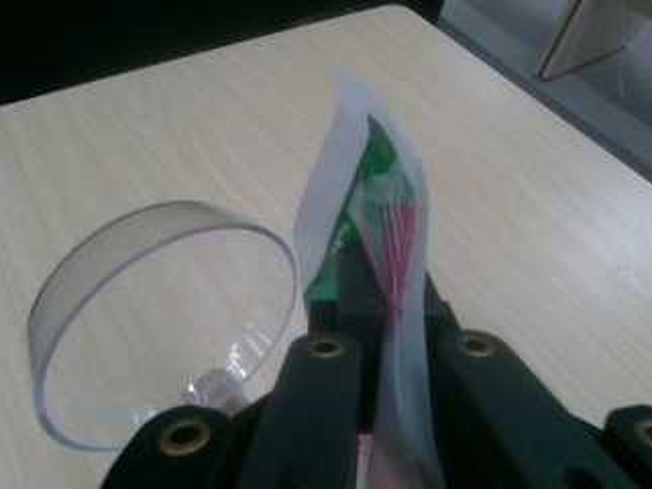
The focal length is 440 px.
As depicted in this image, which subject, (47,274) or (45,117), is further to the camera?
(45,117)

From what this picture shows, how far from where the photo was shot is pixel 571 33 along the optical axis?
4.670 feet

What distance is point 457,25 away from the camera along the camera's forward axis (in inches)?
68.12

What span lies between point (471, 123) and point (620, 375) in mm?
254

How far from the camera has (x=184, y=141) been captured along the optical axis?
1.253 feet

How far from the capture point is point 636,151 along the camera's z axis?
1375 millimetres

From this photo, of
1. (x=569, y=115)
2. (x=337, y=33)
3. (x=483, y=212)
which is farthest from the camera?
(x=569, y=115)

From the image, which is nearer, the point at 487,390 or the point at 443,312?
the point at 487,390

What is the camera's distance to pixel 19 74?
532 mm

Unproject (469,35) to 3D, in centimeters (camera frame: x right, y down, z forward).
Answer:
(55.5, -80.7, 169.5)

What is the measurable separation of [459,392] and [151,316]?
0.858 feet

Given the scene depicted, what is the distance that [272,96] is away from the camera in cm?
42.6

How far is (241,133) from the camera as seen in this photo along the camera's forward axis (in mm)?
393

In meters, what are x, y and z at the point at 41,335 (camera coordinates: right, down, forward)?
(-0.064, 0.020, 0.099)

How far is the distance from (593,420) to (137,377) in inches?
11.00

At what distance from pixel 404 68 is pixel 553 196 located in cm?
20.7

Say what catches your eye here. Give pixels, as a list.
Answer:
- clear cup (153, 314)

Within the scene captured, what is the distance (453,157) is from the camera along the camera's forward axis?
397 millimetres
